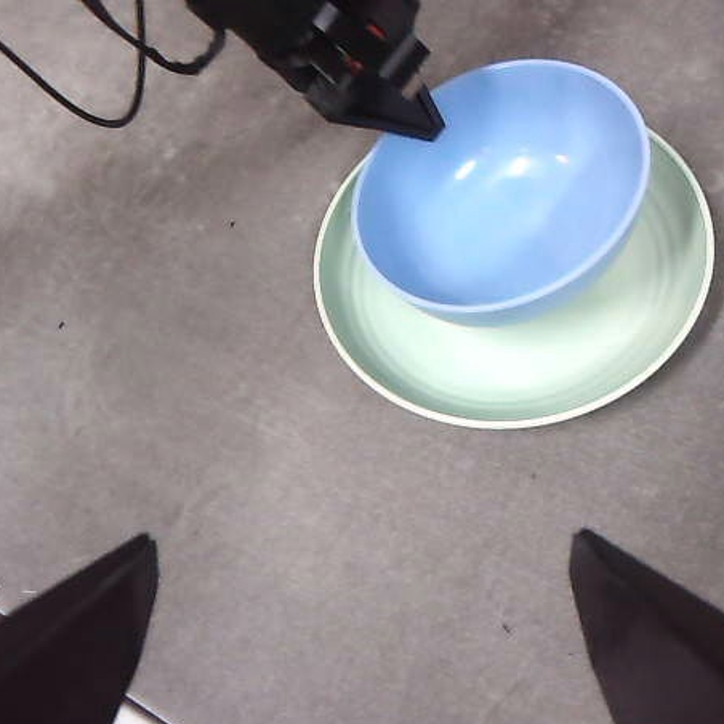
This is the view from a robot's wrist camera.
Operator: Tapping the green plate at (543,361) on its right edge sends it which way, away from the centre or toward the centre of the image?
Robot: Toward the centre.
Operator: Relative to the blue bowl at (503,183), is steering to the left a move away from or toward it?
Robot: Away from.
